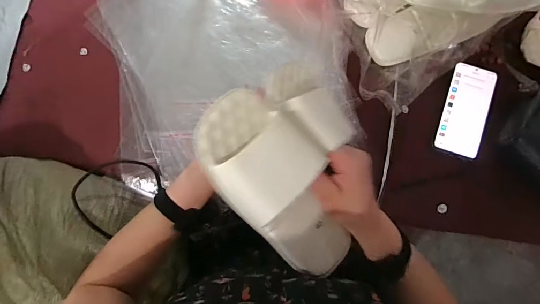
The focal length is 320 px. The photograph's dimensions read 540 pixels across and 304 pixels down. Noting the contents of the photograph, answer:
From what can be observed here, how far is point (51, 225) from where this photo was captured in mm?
462

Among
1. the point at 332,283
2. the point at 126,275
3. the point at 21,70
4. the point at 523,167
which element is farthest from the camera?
the point at 21,70

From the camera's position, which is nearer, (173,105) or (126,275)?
(126,275)

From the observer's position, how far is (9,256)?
17.08 inches

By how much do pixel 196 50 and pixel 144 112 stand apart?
141mm

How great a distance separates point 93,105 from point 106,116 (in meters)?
0.03

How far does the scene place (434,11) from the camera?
55.8 cm

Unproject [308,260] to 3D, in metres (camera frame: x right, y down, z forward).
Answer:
(0.045, 0.126, 0.376)

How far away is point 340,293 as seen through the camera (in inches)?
13.30

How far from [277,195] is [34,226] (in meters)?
0.38

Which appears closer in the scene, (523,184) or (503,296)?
(523,184)

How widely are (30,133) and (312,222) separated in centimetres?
52.6

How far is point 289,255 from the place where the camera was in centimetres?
37.1

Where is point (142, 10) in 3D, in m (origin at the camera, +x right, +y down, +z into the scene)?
(-0.224, -0.249, 0.571)

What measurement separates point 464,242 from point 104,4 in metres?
1.36

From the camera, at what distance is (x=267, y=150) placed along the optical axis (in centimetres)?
31.4

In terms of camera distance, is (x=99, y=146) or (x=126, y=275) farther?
(x=99, y=146)

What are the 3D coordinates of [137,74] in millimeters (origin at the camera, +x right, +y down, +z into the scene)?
(-228, -134, 559)

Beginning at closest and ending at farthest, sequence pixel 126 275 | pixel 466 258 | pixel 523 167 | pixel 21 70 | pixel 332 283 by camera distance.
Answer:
1. pixel 332 283
2. pixel 126 275
3. pixel 523 167
4. pixel 21 70
5. pixel 466 258

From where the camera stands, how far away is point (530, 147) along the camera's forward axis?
49.9cm

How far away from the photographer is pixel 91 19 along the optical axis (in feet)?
1.94

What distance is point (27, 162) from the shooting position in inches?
20.38

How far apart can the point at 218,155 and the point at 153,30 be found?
1.152 ft
